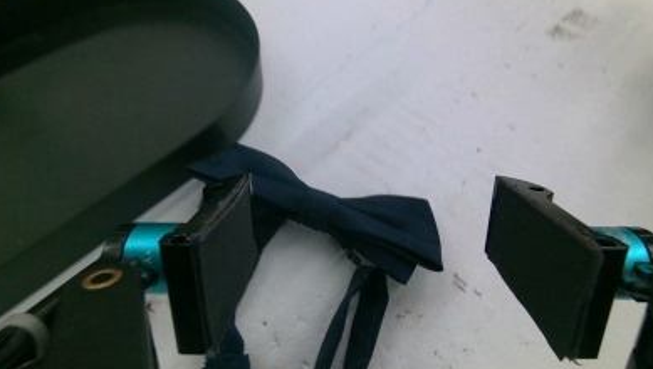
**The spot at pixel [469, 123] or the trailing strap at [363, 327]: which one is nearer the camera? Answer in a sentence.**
The trailing strap at [363, 327] is closest.

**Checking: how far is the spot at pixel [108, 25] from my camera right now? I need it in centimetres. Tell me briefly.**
25.0 centimetres.

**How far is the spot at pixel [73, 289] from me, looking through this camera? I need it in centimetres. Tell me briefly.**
About 6.3 centimetres from the camera.

